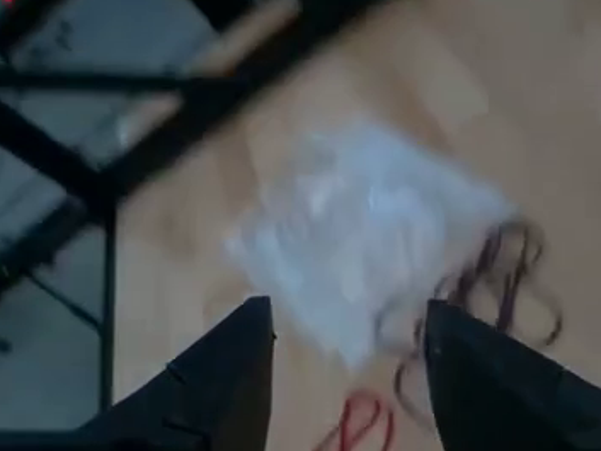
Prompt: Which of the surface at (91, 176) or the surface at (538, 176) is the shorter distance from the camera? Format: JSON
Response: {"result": "surface at (538, 176)"}

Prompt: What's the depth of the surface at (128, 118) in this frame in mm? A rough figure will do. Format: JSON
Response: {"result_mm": 793}

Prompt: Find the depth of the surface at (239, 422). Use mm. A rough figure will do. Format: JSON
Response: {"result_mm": 76}

